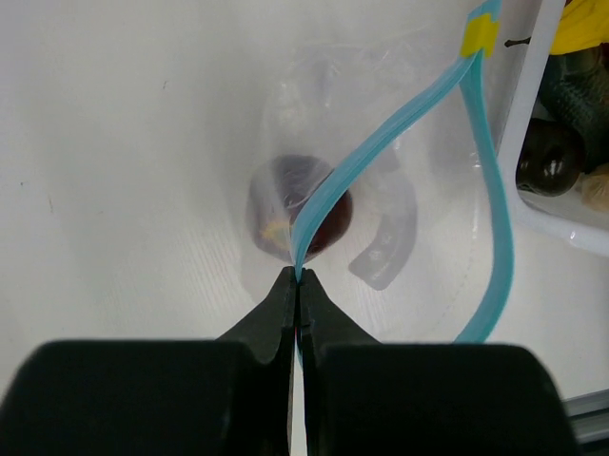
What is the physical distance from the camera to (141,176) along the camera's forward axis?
1.114 ft

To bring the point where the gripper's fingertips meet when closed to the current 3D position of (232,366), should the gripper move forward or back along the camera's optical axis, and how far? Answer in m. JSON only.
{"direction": "back", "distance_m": 0.117}

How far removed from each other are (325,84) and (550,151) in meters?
0.189

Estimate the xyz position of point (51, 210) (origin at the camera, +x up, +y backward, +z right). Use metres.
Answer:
(0.020, -0.343, -0.237)

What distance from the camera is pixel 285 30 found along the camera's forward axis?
32.3 centimetres

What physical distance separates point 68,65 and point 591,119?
1.466ft

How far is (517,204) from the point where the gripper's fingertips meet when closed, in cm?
17.3

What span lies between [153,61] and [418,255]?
298 millimetres

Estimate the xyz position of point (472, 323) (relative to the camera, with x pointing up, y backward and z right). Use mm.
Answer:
(-90, -360, 162)

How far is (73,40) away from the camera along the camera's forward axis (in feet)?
1.058

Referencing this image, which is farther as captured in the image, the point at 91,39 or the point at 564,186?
the point at 91,39

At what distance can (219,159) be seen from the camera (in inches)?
13.32

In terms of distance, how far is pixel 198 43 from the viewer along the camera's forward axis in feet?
1.063

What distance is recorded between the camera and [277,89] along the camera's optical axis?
33.0 cm

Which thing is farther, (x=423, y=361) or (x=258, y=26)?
(x=258, y=26)

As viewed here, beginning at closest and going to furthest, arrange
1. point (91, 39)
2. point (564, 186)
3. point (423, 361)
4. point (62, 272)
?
point (423, 361) → point (564, 186) → point (91, 39) → point (62, 272)

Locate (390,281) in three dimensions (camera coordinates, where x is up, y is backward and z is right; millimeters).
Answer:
(-48, -354, 81)

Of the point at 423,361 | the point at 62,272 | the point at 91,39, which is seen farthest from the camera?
the point at 62,272

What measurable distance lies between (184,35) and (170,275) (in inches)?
8.54

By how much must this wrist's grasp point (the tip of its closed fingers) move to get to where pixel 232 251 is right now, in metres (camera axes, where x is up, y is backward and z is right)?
(0.001, -0.201, -0.067)

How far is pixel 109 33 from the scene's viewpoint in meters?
0.322

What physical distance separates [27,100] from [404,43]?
34.1cm

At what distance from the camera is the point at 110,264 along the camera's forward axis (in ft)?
1.149

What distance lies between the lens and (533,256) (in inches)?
13.91

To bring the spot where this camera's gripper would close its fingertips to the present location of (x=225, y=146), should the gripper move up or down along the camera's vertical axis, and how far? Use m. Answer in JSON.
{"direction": "up", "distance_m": 0.096}

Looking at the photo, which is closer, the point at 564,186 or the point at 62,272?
the point at 564,186

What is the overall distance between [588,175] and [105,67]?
1.426 feet
